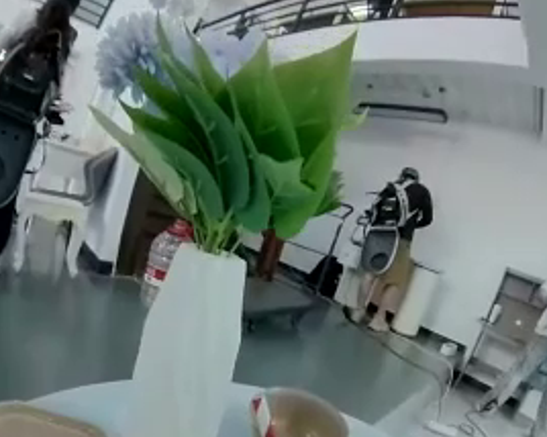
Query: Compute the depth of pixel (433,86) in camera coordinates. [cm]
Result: Pixel (433,86) sits about 292.2 cm away.
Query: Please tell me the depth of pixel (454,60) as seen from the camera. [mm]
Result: Close to 2099 mm.
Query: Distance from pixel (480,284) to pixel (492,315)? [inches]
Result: My estimate is 13.1 in.
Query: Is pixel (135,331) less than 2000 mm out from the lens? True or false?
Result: True
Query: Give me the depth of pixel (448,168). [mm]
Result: Roughly 3084 mm from the viewpoint.
